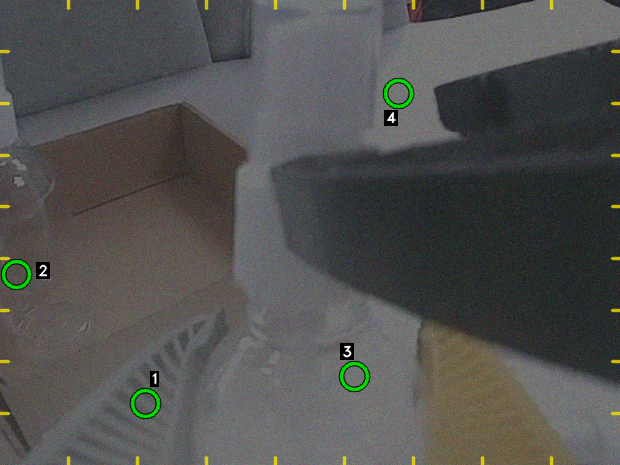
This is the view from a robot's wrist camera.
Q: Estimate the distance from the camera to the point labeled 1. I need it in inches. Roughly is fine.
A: 4 inches from the camera.
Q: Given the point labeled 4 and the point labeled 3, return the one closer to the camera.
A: The point labeled 3.
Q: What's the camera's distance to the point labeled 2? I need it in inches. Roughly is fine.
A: That's 9 inches.
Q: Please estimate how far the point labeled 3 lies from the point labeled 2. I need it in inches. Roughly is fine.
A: ~8 inches
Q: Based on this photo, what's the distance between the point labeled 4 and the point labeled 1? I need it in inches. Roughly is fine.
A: My estimate is 17 inches.
